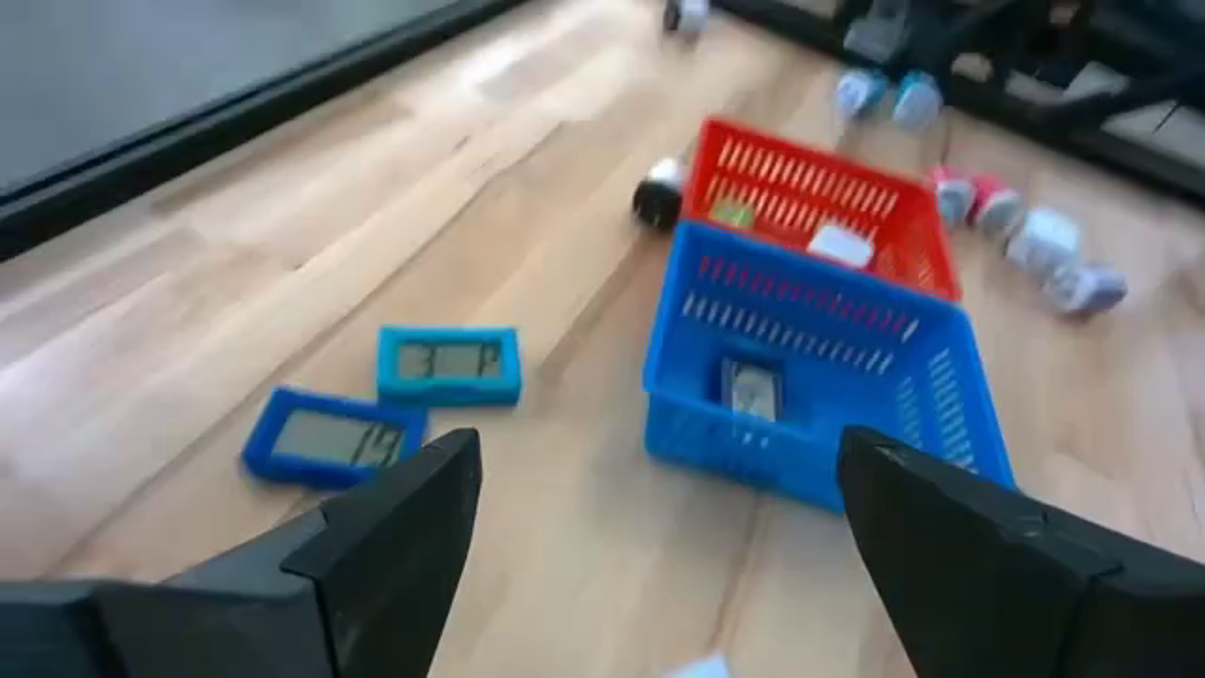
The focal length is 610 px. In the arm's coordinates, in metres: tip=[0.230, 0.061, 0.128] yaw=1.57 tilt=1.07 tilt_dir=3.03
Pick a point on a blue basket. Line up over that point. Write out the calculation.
Blue basket: pixel (863, 341)
Going straight down, the gripper lands at: (560, 654)
Error right in the image ≈ 0.153 m
Error up in the image ≈ 0.157 m
Image right, in the arm's axes = (cos(yaw), sin(yaw)) = (cos(1.57), sin(1.57)) = (0.001, 1.000)
Image up, in the arm's axes = (-sin(yaw), cos(yaw)) = (-1.000, 0.001)
Move = error right · image right + error up · image up = 0.153 · (0.001, 1.000) + 0.157 · (-1.000, 0.001) = (-0.157, 0.153) m
Goal = tip + move = (0.230, 0.061) + (-0.157, 0.153) = (0.073, 0.214) m
Length of the move = √((-0.157)² + 0.153²) = 0.219 m
Already lined up (within 0.02 m)? 0.219 ≥ 0.02, so no
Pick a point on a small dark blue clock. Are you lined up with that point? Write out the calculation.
Small dark blue clock: pixel (324, 439)
Going straight down, the gripper lands at: (560, 654)
Error right in the image ≈ -0.098 m
Error up in the image ≈ 0.068 m
Image right, in the arm's axes = (cos(yaw), sin(yaw)) = (cos(1.57), sin(1.57)) = (0.001, 1.000)
Image up, in the arm's axes = (-sin(yaw), cos(yaw)) = (-1.000, 0.001)
Move = error right · image right + error up · image up = -0.098 · (0.001, 1.000) + 0.068 · (-1.000, 0.001) = (-0.068, -0.098) m
Goal = tip + move = (0.230, 0.061) + (-0.068, -0.098) = (0.162, -0.037) m
Length of the move = √((-0.068)² + (-0.098)²) = 0.119 m
Lined up (within 0.02 m)? 0.119 ≥ 0.02, so no
